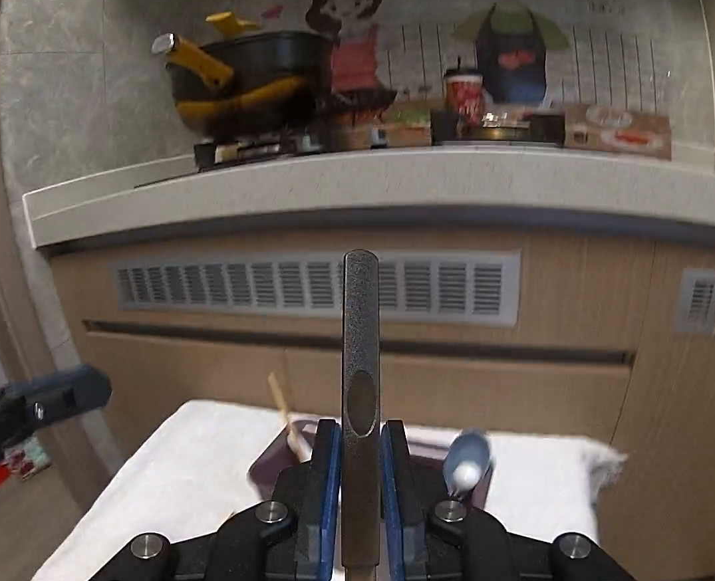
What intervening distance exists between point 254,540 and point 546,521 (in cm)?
38.2

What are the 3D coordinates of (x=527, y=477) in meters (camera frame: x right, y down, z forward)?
(0.190, 0.205, 0.394)

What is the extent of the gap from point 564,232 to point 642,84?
2.343 feet

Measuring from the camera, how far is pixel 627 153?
76.8 centimetres

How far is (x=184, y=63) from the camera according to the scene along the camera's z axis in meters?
0.450

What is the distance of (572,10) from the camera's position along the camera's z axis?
27.26 inches

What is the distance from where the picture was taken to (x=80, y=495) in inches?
28.52

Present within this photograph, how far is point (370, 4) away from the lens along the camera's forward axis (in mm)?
826

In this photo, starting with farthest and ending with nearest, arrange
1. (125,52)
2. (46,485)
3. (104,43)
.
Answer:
(46,485)
(125,52)
(104,43)

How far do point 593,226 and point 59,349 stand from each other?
90.0cm

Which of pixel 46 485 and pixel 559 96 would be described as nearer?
pixel 559 96

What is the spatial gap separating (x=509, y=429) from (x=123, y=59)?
3.552 ft

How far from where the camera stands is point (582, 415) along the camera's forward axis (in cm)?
43.5

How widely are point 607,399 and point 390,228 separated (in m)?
0.333

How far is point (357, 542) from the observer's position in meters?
0.096

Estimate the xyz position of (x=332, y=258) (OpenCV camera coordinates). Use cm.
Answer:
(-2.8, -3.6, 46.2)

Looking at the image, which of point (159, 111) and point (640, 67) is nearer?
point (640, 67)

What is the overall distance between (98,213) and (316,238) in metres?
0.345

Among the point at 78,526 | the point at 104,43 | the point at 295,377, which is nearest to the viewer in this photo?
the point at 78,526

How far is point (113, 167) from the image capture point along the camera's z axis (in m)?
0.780

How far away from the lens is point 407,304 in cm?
45.6

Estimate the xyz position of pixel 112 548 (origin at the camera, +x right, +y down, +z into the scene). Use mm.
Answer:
(-271, 274, 320)

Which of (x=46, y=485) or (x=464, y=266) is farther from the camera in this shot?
(x=46, y=485)
